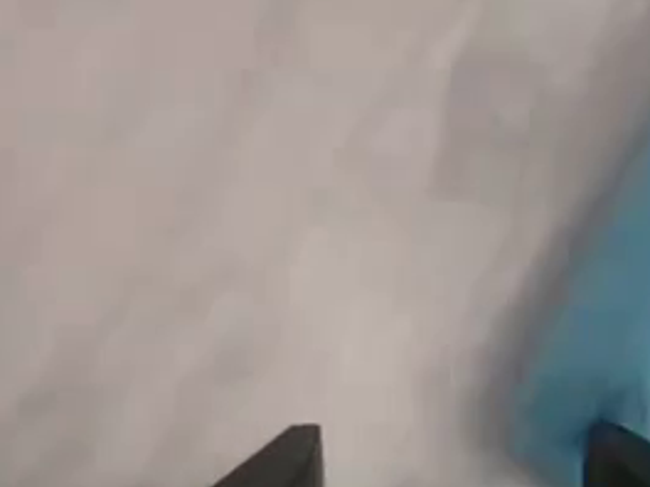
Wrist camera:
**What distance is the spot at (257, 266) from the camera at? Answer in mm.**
From the viewpoint of this photo, the spot at (257, 266) is 139 millimetres away.

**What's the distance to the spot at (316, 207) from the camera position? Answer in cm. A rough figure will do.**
The distance from the camera to the spot at (316, 207) is 15 centimetres.

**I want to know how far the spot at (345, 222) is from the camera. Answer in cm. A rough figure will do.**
The estimated depth of the spot at (345, 222) from the camera is 15 centimetres.

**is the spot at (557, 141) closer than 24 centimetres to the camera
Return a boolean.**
true

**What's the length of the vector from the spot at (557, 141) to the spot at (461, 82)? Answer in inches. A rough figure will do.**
Straight-line distance, the spot at (557, 141) to the spot at (461, 82): 1 inch.

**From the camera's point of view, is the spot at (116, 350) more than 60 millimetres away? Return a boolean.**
true

